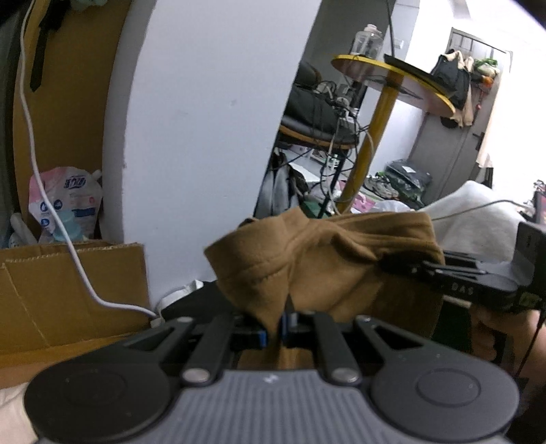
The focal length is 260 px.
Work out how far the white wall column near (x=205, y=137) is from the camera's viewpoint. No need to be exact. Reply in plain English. The camera sees the white wall column near (x=205, y=137) at a depth of 0.31 m.
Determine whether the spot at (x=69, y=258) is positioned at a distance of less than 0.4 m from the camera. Yes
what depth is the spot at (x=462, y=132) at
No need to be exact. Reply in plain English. The picture puts the spot at (x=462, y=132) at a depth of 1.63 m.
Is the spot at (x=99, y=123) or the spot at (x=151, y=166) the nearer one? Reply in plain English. Measured from the camera, the closer of the spot at (x=99, y=123) and the spot at (x=151, y=166) is the spot at (x=151, y=166).
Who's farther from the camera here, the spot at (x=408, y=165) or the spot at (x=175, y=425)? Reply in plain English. Of the pair the spot at (x=408, y=165) and the spot at (x=175, y=425), the one farther out is the spot at (x=408, y=165).
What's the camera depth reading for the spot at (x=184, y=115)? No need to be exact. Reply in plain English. From where the picture was taken, the spot at (x=184, y=115) is about 0.28 m away.
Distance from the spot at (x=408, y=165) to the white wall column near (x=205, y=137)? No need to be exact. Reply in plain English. A string stretched from the white wall column near (x=205, y=137) to the spot at (x=408, y=165) would measure 2.23 m.
